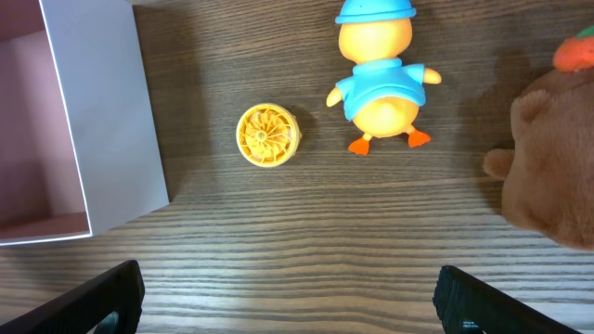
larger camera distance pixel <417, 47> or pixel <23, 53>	pixel <23, 53>
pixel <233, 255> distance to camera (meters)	0.287
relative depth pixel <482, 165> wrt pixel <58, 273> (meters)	-0.095
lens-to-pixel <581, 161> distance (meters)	0.164
